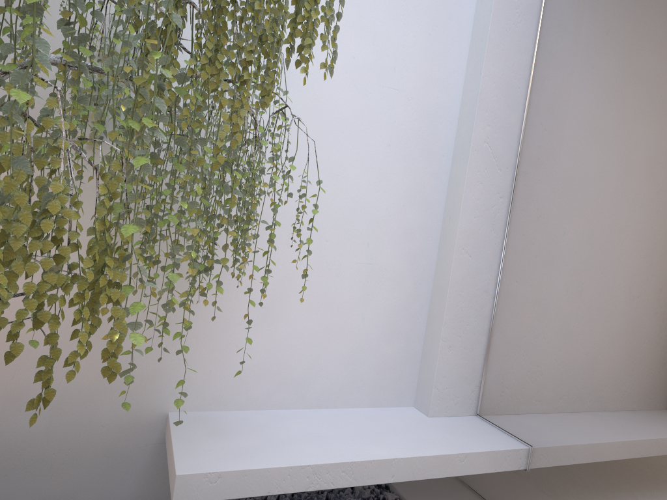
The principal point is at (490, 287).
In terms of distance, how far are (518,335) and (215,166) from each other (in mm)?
1700

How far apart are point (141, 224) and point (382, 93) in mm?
1599

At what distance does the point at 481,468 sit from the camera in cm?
243

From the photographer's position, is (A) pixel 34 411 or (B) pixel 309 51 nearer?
(B) pixel 309 51

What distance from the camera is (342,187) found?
264 centimetres

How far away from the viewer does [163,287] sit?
7.53 feet

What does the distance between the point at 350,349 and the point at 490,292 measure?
0.77 m

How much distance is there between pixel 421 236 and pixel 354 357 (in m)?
0.71

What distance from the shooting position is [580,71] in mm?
2574

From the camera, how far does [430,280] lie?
295 centimetres

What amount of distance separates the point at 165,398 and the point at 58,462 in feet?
1.39

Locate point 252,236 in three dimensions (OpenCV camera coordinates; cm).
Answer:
(-89, -19, 207)

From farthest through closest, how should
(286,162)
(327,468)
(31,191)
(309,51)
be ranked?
(286,162)
(327,468)
(309,51)
(31,191)

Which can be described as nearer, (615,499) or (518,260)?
(615,499)

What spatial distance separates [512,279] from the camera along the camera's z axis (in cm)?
285

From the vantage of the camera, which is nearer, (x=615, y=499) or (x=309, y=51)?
(x=309, y=51)

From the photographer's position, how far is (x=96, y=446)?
2234 mm

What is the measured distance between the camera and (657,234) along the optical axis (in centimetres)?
208

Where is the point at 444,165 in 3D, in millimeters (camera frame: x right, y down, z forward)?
(-242, -650, 2919)

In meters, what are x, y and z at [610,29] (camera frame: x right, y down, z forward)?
(0.52, -1.14, 2.43)

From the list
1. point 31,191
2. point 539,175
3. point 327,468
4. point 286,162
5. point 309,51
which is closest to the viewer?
point 31,191

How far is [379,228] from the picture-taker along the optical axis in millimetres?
2768

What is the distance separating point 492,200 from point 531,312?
0.65 m
